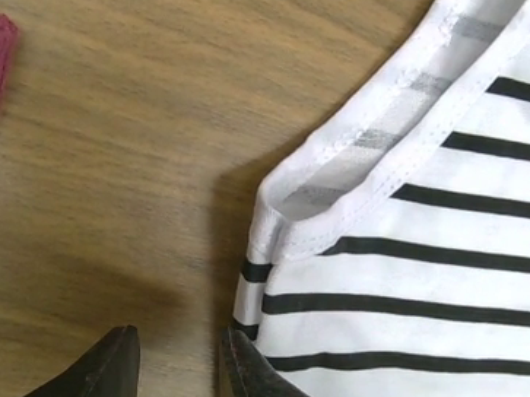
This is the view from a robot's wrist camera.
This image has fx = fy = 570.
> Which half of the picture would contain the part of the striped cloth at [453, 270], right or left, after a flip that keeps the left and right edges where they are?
right
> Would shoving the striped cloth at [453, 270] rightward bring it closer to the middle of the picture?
no
